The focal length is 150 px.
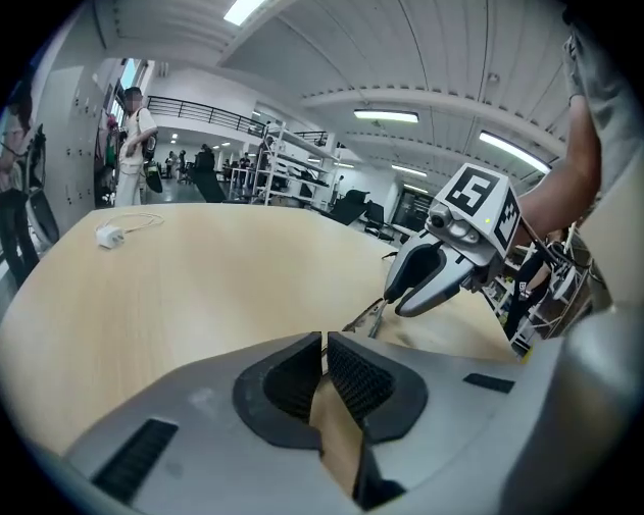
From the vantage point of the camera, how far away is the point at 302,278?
0.852 feet

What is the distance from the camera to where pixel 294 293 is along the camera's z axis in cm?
21.9

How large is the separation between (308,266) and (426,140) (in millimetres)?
4383

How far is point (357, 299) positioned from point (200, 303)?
0.224 metres

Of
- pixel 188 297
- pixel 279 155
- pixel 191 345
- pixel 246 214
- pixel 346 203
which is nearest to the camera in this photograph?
pixel 191 345

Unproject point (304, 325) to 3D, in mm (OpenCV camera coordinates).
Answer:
(-20, 80, 171)

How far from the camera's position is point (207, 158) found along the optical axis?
127.7 centimetres

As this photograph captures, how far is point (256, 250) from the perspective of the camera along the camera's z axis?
11.76 inches

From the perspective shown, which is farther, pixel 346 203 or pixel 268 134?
pixel 268 134

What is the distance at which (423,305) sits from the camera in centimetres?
14.3

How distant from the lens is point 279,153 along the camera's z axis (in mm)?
2497

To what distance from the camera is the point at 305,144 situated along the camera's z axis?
2.959m

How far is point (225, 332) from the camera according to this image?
12.8 centimetres

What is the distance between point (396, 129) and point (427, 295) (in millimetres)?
4283

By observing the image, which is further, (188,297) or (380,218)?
(380,218)

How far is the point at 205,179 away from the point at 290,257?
174.3cm

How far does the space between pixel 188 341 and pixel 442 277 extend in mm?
259

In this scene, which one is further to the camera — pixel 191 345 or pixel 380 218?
pixel 380 218

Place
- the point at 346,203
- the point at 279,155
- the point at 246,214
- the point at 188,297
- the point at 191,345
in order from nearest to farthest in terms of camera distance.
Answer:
1. the point at 191,345
2. the point at 188,297
3. the point at 246,214
4. the point at 346,203
5. the point at 279,155

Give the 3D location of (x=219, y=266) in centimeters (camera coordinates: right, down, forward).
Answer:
(-15.9, 1.4, 21.5)

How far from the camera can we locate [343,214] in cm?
157.8

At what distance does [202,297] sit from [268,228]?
0.316 metres

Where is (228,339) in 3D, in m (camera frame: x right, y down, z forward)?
(-0.090, 0.078, 0.124)
